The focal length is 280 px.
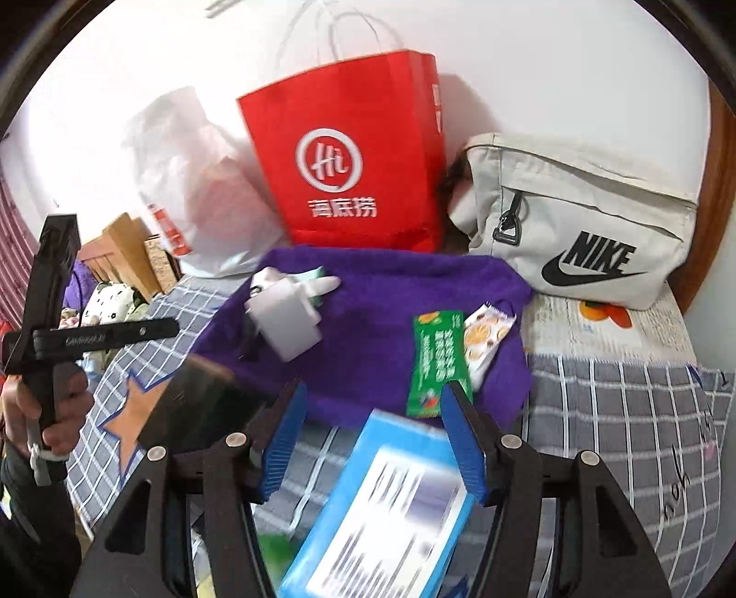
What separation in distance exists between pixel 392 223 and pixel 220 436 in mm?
305

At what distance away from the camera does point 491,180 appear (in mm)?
271

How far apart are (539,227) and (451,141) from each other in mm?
185

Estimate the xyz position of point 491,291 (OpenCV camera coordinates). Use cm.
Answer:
(12.9, -2.4, 29.3)

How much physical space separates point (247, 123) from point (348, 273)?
0.253 m

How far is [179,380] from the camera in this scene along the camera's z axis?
233 millimetres

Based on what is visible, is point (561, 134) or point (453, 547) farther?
point (561, 134)

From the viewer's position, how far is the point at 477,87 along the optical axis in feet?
0.879

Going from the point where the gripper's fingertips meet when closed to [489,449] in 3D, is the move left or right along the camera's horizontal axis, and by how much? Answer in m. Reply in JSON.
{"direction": "right", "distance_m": 0.033}

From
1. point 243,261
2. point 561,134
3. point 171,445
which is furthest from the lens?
point 243,261

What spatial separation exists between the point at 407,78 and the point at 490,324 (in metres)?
0.255

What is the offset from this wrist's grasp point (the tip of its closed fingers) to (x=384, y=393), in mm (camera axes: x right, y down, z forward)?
(8, 38, 128)

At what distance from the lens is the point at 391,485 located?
0.499 feet

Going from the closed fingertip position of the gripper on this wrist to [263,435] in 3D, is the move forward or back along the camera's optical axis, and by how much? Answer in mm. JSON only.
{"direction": "back", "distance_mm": 53}

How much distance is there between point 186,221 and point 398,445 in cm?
38.5

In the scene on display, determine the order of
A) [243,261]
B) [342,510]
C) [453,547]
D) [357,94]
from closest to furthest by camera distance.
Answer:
[453,547]
[342,510]
[357,94]
[243,261]

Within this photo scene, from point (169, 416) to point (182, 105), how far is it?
1.240ft

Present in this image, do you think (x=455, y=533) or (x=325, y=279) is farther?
(x=325, y=279)

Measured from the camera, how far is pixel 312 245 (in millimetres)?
413

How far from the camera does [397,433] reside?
0.175 meters

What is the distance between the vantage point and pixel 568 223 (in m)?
0.237

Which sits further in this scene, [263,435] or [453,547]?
[453,547]

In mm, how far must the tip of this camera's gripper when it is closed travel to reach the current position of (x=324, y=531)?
106

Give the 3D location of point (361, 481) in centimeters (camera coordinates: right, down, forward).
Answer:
(-0.8, 10.7, 15.8)

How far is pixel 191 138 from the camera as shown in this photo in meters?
0.266

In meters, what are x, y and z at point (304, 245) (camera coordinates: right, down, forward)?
(-0.100, -0.097, 0.390)

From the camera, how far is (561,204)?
23.4 cm
